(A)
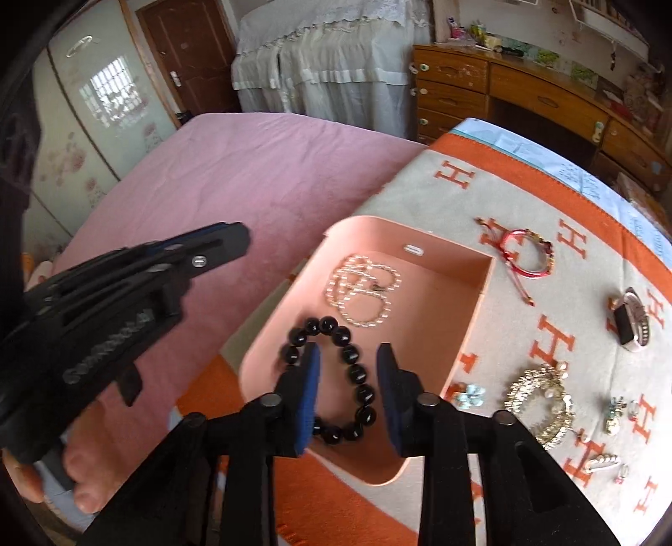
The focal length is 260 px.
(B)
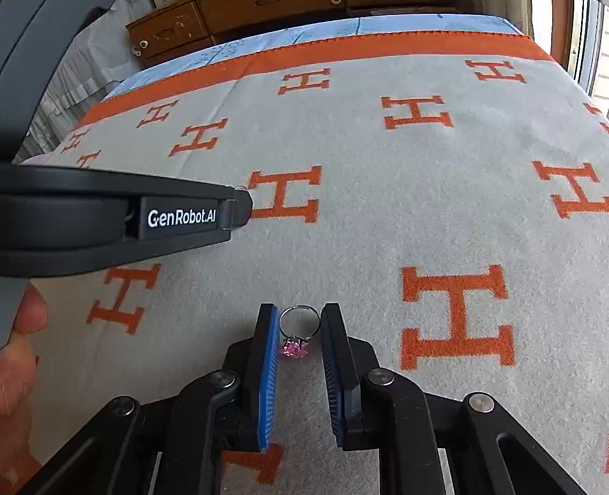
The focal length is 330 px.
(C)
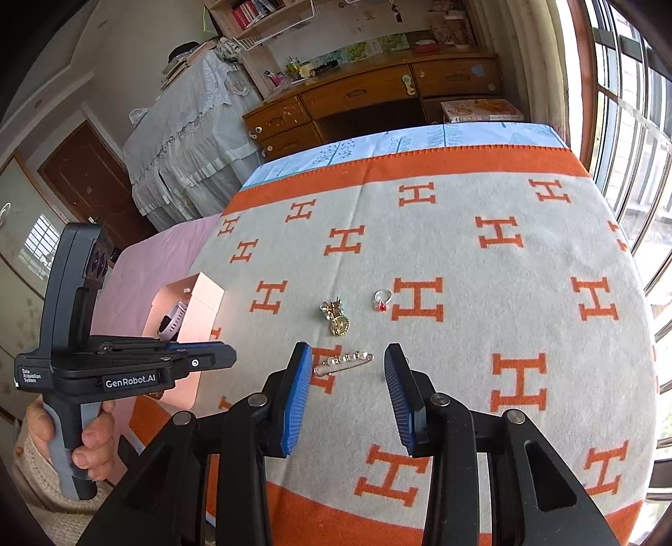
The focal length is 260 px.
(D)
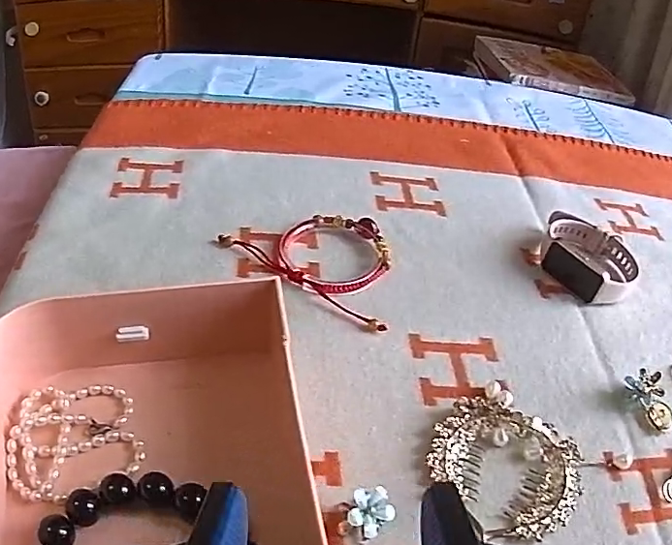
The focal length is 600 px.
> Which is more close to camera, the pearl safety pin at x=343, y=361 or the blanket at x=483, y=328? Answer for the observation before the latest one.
The blanket.
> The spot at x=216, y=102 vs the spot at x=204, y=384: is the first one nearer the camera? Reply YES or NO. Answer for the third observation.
NO.
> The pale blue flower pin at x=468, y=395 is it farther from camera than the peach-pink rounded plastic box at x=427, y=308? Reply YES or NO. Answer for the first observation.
NO.
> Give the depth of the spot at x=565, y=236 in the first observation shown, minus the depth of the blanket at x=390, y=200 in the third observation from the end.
2.2 inches.
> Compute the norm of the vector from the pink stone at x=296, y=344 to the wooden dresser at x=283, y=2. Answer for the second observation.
43.1 inches.
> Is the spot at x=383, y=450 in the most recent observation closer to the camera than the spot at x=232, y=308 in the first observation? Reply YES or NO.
YES.
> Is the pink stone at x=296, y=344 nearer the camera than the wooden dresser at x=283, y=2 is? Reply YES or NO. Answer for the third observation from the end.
YES.
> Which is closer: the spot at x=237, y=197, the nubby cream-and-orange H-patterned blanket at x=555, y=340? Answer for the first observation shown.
The nubby cream-and-orange H-patterned blanket at x=555, y=340.
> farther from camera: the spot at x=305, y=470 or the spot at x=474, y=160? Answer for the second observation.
The spot at x=474, y=160.
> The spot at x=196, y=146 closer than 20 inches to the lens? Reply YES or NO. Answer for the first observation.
NO.
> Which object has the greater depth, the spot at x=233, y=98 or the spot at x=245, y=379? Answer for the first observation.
The spot at x=233, y=98.
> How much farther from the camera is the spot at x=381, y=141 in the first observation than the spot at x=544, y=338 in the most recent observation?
10.3 inches.
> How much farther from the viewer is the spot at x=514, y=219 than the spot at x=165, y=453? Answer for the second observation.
3.3 inches.
